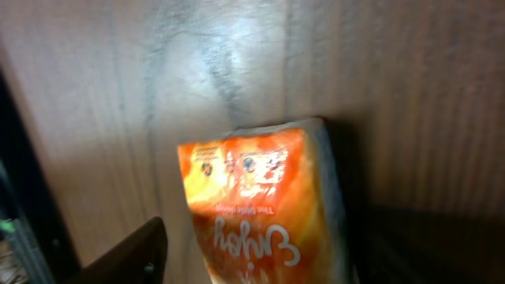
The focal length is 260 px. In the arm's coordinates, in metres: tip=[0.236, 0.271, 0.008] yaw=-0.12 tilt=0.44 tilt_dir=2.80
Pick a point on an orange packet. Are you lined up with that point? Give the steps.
Orange packet: pixel (260, 213)
Spot straight below the gripper: (249, 234)
Gap right in the image: about 0.010 m
Gap up in the image: about 0.021 m
Image right, in the arm's axes = (cos(yaw), sin(yaw)) = (cos(-0.12), sin(-0.12)) = (0.993, -0.120)
Image up, in the arm's axes = (-sin(yaw), cos(yaw)) = (0.120, 0.993)
Move = gap right * image right + gap up * image up = 0.010 * (0.993, -0.120) + 0.021 * (0.120, 0.993) = (0.012, 0.020) m
Goal = tip + move = (0.236, 0.271) + (0.012, 0.020) = (0.248, 0.291) m
Distance to move = sqrt(0.012^2 + 0.020^2) = 0.023 m
Lined up (within 0.02 m)? 0.023 >= 0.02, so no
